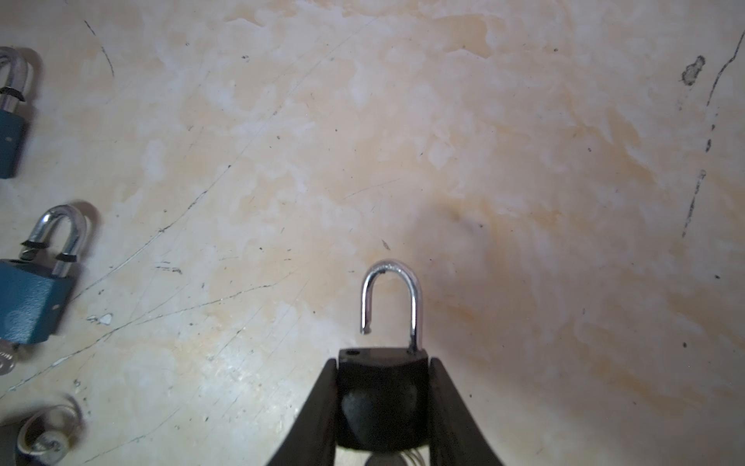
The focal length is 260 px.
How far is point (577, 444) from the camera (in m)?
0.139
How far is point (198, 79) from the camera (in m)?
0.171
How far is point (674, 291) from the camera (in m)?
0.148
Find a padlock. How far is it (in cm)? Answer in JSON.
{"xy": [381, 376], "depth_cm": 8.0}
